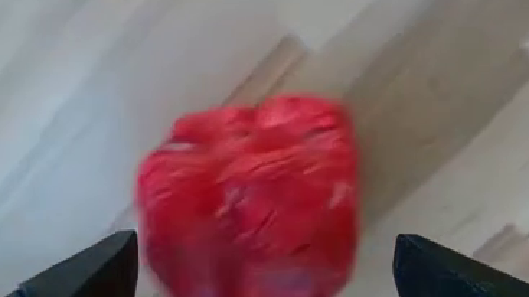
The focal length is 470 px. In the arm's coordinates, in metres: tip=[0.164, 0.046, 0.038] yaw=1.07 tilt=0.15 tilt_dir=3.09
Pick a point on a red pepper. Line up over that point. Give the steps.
Red pepper: at (252, 219)
Going straight down, the gripper lands at: (277, 255)
Offset right in the picture ≈ -0.006 m
Offset up in the picture ≈ 0.009 m
Picture right, in the arm's axes = (cos(yaw), sin(yaw)) = (cos(1.07), sin(1.07)) = (0.480, 0.877)
Picture up, in the arm's axes = (-sin(yaw), cos(yaw)) = (-0.877, 0.480)
Move = offset right · picture right + offset up · picture up = -0.006 · (0.480, 0.877) + 0.009 · (-0.877, 0.480) = (-0.011, -0.001) m
Target = tip + move = (0.164, 0.046) + (-0.011, -0.001) = (0.153, 0.045) m
Distance to move = √((-0.011)² + (-0.001)²) = 0.011 m
Lined up already (within 0.02 m)? 0.011 < 0.02, so yes
